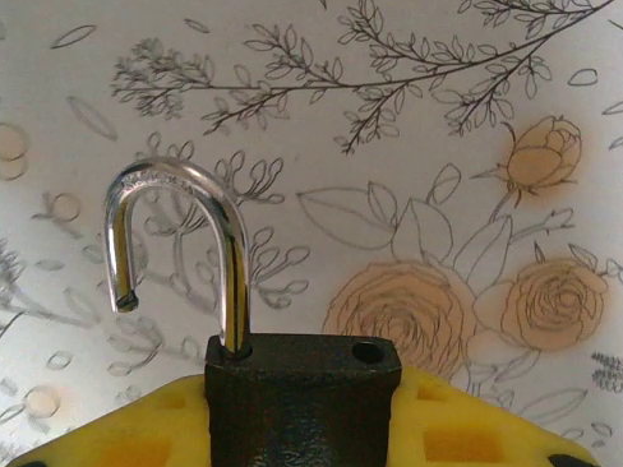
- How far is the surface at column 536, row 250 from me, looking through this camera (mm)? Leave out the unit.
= 129
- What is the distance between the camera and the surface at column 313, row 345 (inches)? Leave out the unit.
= 3.4
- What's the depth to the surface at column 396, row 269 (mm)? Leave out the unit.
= 128
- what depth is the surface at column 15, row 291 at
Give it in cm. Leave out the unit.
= 12.3
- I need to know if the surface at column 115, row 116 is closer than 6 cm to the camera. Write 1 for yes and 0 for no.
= 0
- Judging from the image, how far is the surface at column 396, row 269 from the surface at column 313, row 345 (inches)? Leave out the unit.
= 1.8
